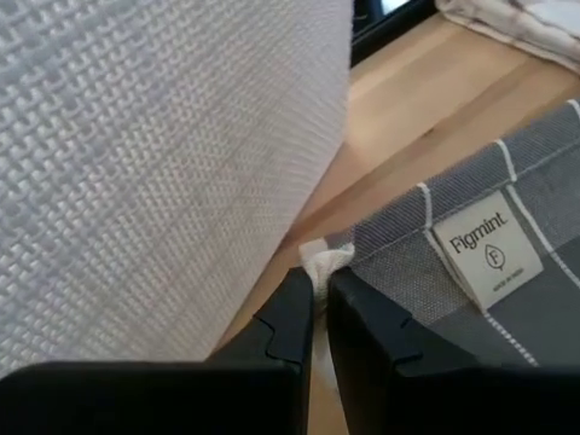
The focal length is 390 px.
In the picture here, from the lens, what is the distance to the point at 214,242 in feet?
0.607

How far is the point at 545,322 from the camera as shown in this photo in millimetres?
168

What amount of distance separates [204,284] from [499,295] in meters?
0.133

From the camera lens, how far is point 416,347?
63mm

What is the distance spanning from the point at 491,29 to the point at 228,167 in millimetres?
306

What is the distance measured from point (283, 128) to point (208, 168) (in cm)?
6.2

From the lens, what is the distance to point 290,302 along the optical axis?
0.268 feet

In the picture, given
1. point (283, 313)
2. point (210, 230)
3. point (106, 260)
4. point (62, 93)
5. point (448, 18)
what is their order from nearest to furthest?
point (283, 313)
point (62, 93)
point (106, 260)
point (210, 230)
point (448, 18)

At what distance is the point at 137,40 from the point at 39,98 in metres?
0.035

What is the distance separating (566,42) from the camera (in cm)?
27.4

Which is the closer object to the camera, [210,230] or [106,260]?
[106,260]

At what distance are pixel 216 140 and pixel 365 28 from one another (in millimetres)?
323

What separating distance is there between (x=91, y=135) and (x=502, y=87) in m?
0.290

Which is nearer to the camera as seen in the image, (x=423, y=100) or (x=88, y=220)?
(x=88, y=220)

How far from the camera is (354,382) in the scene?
77mm

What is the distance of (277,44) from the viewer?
0.182 meters

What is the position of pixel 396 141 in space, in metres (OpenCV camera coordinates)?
(0.078, -0.055, 0.290)

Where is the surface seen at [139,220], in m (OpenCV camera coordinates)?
(-0.054, 0.001, 0.138)

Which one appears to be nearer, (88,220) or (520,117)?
(88,220)

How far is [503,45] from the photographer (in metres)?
0.333

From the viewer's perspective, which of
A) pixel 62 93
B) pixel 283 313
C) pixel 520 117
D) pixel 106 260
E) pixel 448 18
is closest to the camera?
pixel 283 313

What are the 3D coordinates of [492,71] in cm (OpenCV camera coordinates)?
(15.7, -11.4, 31.1)

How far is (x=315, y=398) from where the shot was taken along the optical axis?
0.178 meters
